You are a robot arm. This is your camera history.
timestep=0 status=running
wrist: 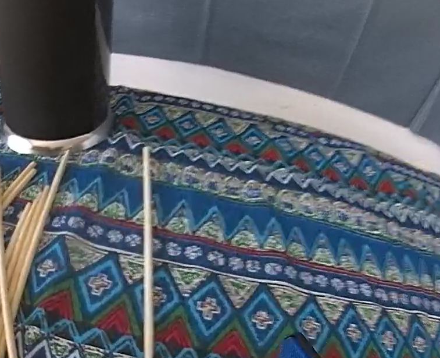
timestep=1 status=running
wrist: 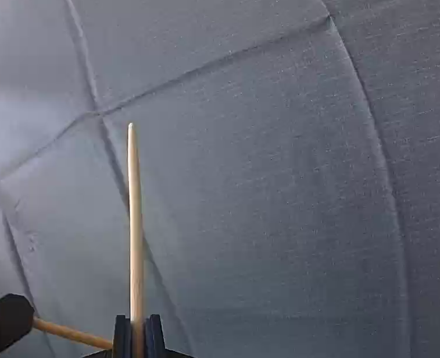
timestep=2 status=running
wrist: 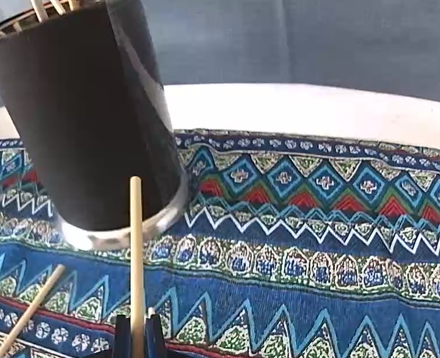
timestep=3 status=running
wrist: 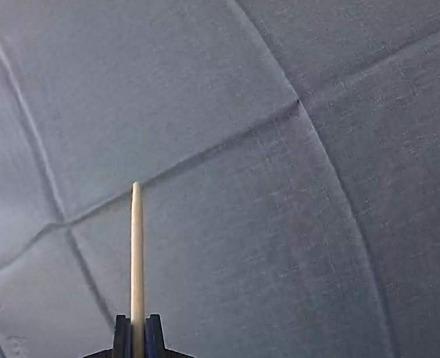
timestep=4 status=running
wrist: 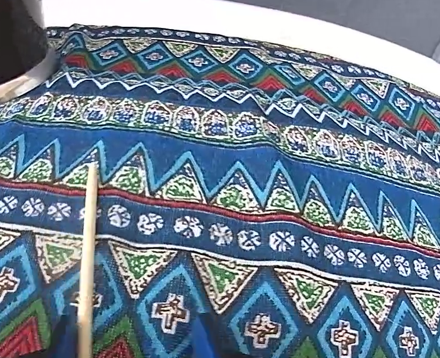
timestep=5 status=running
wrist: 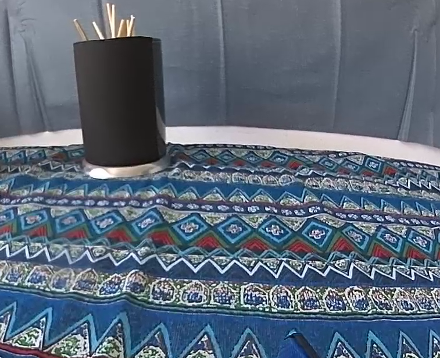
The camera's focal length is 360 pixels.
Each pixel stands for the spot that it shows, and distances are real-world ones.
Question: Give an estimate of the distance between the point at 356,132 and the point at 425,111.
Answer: 16.0 cm

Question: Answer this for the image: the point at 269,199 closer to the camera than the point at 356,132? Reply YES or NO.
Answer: YES

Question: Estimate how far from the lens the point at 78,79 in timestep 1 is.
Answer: 30.6 cm

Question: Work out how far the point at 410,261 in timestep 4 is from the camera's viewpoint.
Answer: 16.9 cm

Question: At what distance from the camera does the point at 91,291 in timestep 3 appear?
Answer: 27.7 cm

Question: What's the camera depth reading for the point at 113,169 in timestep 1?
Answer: 30.3 cm

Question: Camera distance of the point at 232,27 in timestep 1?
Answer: 25.3 cm

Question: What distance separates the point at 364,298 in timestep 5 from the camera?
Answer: 21.6 cm

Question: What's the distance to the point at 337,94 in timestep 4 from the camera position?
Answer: 28.2 cm

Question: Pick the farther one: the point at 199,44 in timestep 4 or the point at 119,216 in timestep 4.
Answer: the point at 199,44 in timestep 4

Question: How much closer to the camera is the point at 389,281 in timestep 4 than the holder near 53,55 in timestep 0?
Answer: 8.8 cm

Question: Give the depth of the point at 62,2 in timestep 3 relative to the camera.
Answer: 26.7 cm

